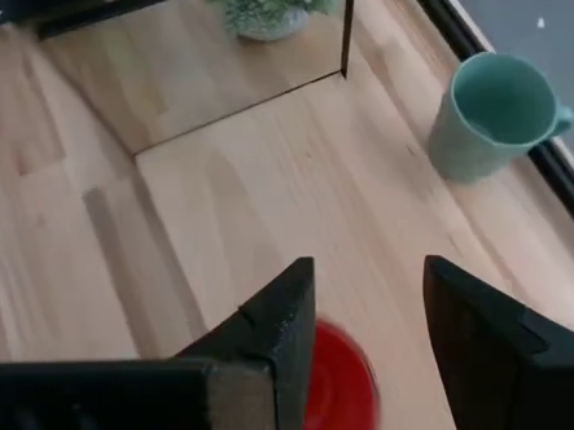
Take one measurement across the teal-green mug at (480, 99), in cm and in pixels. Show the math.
Actual size: about 8.7 cm
Opposite edges: (460, 64), (513, 157)
Apparent size = sqrt((513 - 460)^2 + (157 - 64)^2) = 107 px
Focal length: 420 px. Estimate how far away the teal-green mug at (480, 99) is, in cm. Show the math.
Distance from the camera = focal length * actual size / apparent size = 420 * 8.7 / 107 = 34.1 cm
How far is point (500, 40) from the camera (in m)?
1.614
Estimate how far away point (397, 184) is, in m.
0.360
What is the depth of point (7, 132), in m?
0.394
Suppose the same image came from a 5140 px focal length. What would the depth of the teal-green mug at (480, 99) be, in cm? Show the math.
Distance from the camera = focal length * actual size / apparent size = 5140 * 8.7 / 107 = 417.9 cm
